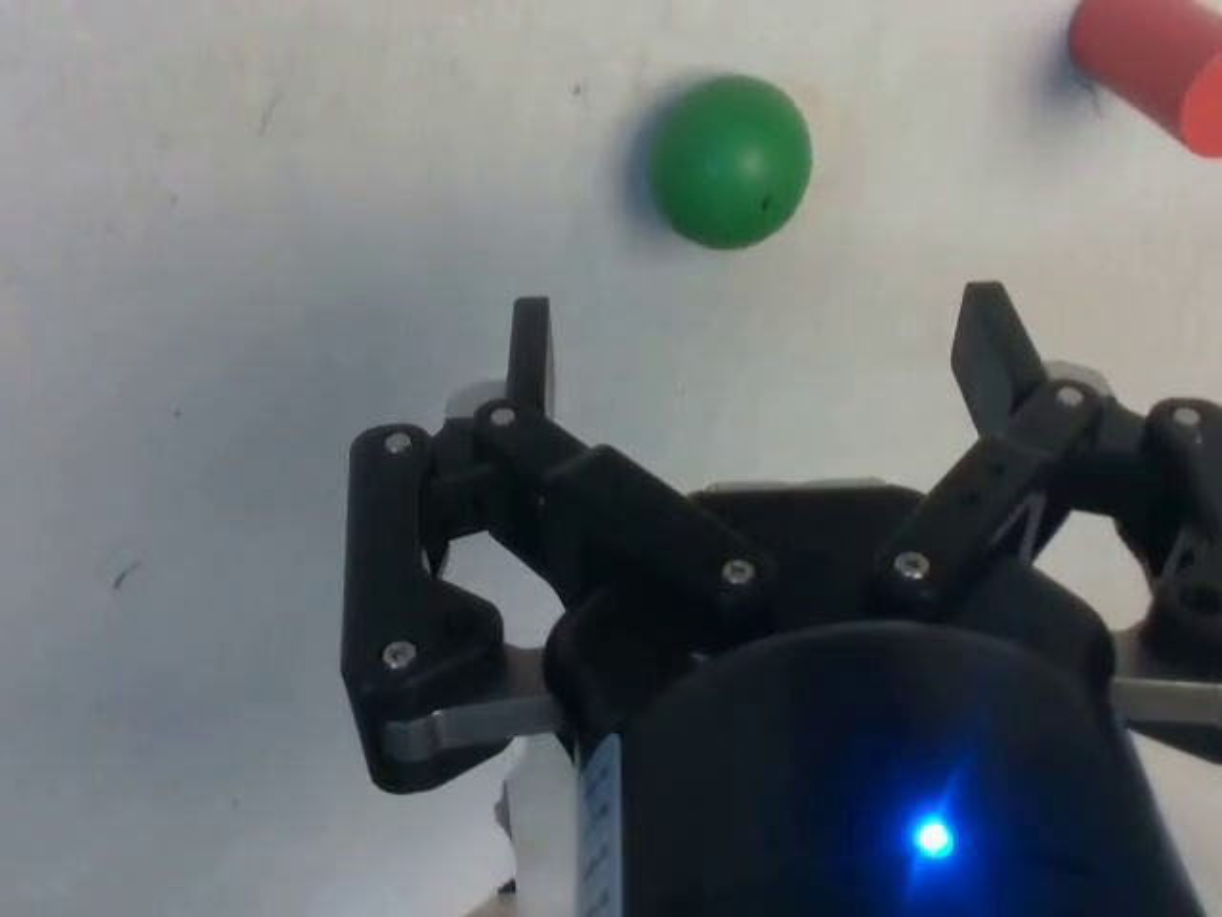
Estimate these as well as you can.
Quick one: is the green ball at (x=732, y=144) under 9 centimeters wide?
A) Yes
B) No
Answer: A
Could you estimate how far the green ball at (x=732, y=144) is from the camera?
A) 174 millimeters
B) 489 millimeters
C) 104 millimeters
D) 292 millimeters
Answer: D
